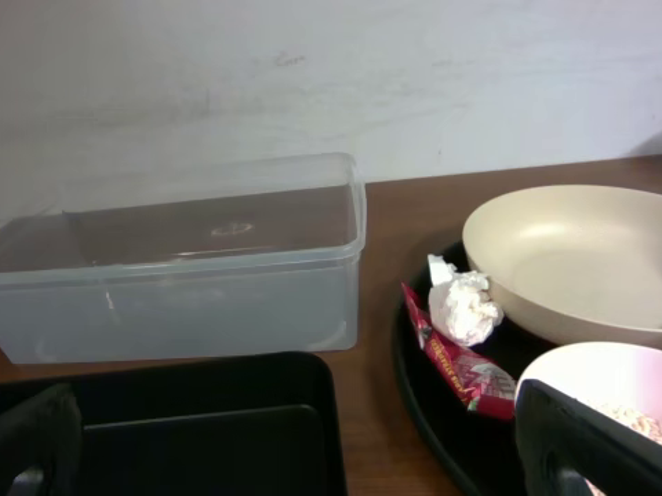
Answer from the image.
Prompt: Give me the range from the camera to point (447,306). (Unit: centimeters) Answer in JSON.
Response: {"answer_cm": 32.7}

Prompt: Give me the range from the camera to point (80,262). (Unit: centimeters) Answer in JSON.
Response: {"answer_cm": 47.1}

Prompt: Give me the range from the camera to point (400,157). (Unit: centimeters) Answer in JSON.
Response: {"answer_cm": 61.0}

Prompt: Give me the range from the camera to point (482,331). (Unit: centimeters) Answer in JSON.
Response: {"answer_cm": 32.4}

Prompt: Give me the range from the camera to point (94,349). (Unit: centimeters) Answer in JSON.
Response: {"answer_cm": 33.6}

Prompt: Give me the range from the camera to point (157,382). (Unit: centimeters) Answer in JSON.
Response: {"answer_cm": 28.2}

